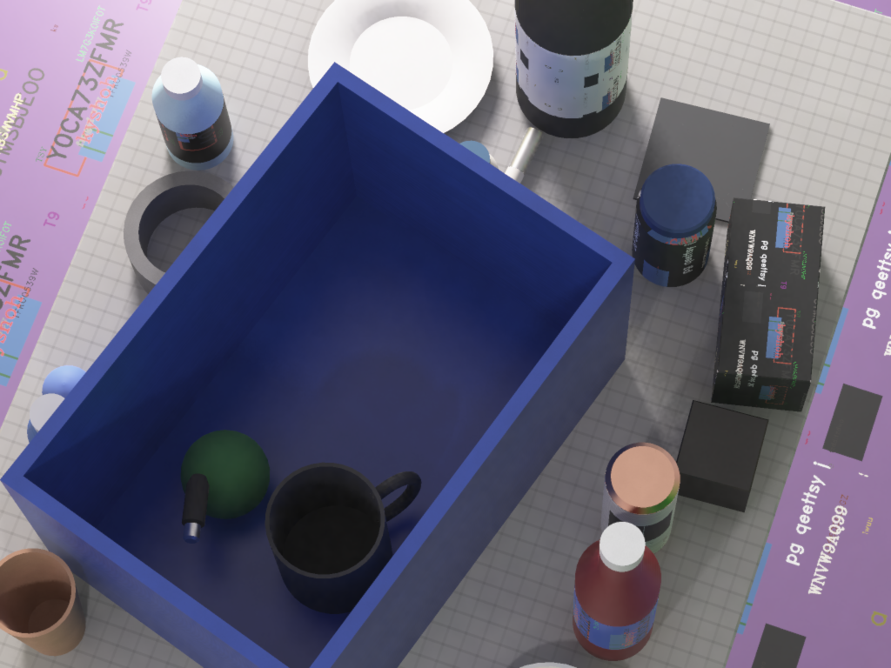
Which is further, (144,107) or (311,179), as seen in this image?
(144,107)

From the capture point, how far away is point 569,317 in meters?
2.026

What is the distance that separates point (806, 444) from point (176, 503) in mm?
868

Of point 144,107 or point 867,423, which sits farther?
point 867,423

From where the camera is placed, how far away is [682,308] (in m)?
2.077

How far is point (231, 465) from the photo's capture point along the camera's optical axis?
1.976 metres

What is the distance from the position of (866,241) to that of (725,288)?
0.795 m

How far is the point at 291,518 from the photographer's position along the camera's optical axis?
2004 millimetres

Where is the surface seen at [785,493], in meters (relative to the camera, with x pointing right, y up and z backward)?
(0.339, -0.159, -2.678)

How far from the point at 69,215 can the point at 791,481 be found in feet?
2.609

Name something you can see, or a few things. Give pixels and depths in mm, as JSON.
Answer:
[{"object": "cube", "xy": [720, 455], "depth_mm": 1977}, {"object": "can", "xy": [641, 491], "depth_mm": 1891}]

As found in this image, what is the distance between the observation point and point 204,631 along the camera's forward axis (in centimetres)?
180.3

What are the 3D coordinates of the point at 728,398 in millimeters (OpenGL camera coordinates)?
(215, -49, -2036)

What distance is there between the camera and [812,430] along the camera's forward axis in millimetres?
2698

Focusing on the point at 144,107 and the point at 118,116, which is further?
the point at 118,116

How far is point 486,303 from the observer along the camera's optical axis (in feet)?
6.824

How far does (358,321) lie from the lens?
2.078 meters

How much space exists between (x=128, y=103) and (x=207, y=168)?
2.416 ft
